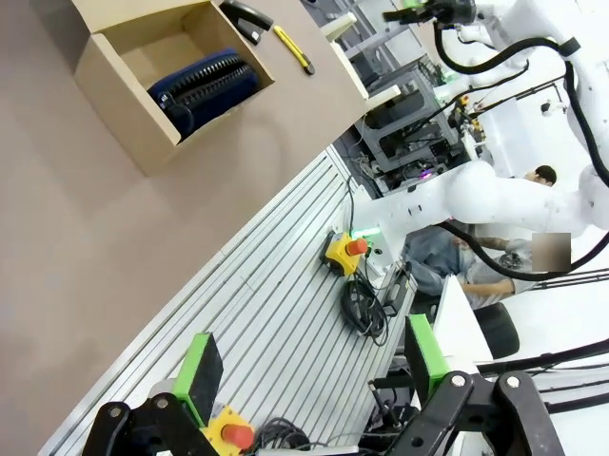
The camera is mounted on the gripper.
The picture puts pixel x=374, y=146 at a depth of 2408 mm.
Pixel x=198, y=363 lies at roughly 113 mm from the camera.
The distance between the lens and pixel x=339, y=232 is 883 mm.
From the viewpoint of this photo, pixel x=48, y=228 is 302 mm away.
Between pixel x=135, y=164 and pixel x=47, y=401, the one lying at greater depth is pixel x=135, y=164.
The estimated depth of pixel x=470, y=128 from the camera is 2379 mm.
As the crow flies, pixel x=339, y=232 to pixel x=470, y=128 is 2077 mm.
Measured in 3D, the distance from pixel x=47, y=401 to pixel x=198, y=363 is 289 mm.
